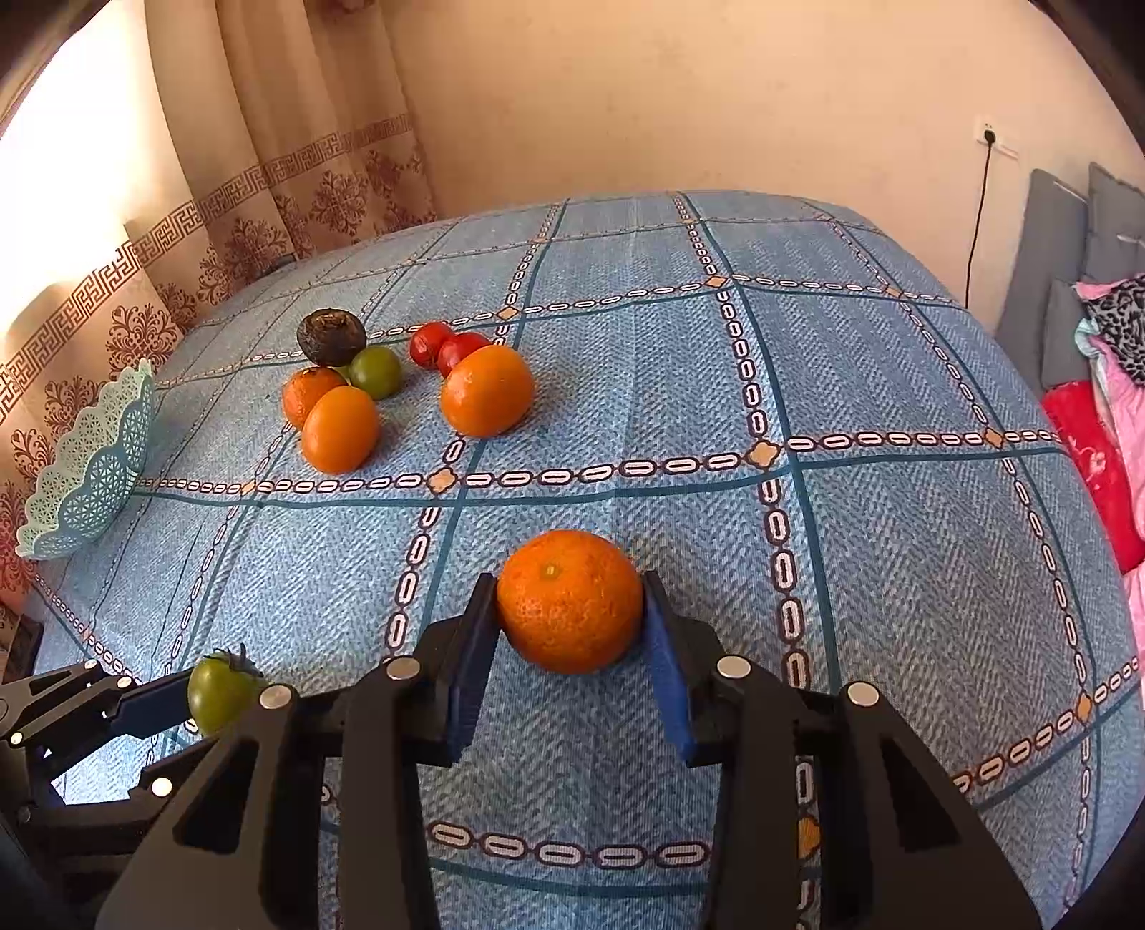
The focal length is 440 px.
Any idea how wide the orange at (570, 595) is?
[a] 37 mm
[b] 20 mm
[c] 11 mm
a

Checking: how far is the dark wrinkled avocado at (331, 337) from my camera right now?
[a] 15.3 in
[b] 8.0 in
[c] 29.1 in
b

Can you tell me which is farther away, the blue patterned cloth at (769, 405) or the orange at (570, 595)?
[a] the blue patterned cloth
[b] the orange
a

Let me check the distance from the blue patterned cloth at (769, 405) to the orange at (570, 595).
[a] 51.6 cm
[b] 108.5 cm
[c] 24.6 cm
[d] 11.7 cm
d

